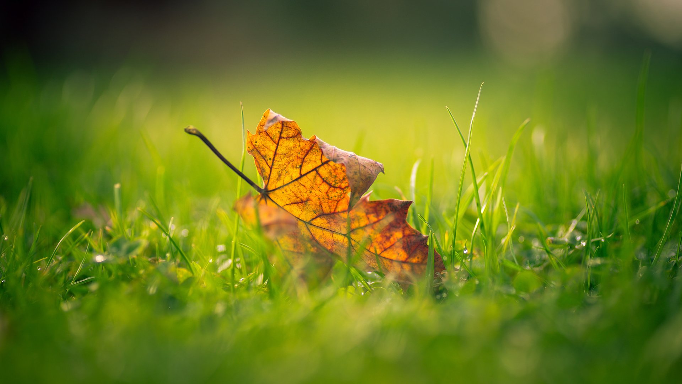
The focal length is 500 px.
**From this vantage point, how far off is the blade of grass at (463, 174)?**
19.7 centimeters

